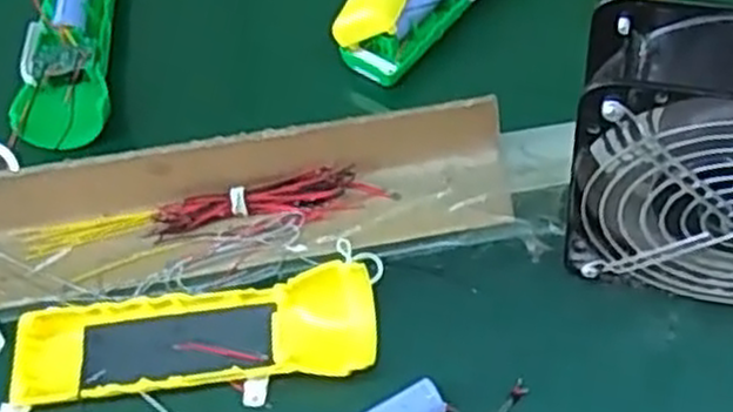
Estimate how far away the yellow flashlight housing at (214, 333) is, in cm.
40.7
